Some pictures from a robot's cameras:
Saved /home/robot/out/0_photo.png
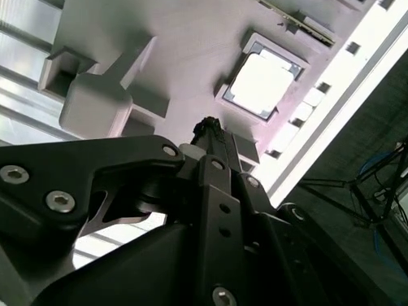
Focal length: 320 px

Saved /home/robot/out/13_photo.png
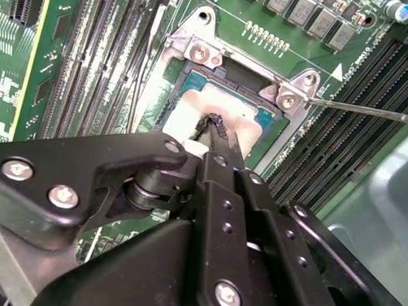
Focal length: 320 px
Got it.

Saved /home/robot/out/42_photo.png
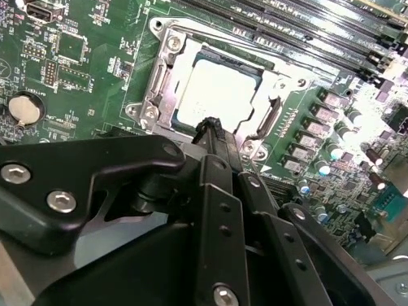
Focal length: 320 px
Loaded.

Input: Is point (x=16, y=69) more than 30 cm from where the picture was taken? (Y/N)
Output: N.
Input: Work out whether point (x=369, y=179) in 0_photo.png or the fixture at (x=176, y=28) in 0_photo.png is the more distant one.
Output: Point (x=369, y=179) in 0_photo.png.
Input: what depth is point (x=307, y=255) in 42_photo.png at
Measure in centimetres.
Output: 9.2 cm.
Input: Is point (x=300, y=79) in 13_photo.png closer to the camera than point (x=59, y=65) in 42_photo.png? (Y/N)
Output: Y.
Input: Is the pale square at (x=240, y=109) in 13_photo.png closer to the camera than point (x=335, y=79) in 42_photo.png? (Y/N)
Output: Y.
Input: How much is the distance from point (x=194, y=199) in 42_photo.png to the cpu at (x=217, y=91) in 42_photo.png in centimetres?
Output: 11.2 cm.
